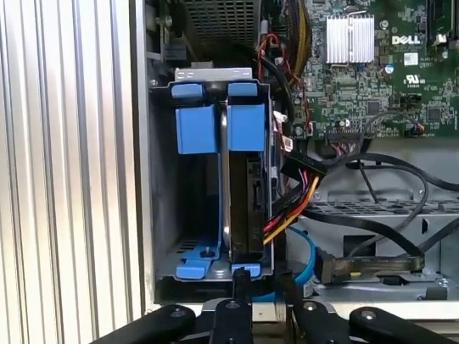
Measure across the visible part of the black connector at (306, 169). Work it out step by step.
Physical span ≈ 2.3 cm
Edge pixels: (285, 160), (323, 176)
Span in pixels = √((323 − 285)² + (176 − 160)²) = 41 px
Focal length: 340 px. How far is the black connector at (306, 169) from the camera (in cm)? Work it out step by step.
Distance = focal length × physical span / span in pixels = 340 × 2.3 / 41 = 19.1 cm
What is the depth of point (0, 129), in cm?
35.6
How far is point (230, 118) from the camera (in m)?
0.192
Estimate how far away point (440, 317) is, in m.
0.183
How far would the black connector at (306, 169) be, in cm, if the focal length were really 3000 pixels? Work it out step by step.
Distance = focal length × physical span / span in pixels = 3000 × 2.3 / 41 = 168.3 cm
